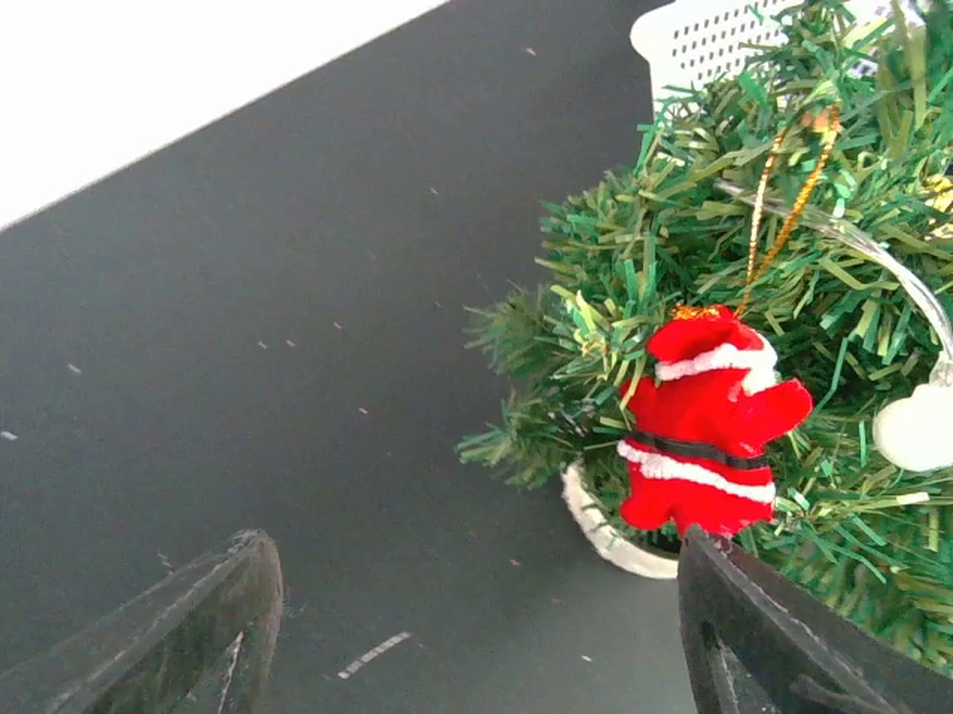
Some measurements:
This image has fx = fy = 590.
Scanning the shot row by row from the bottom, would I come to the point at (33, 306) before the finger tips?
No

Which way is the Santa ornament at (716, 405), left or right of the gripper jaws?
Right

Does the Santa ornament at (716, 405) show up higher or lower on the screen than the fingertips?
Higher

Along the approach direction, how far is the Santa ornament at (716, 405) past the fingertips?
3.5 centimeters

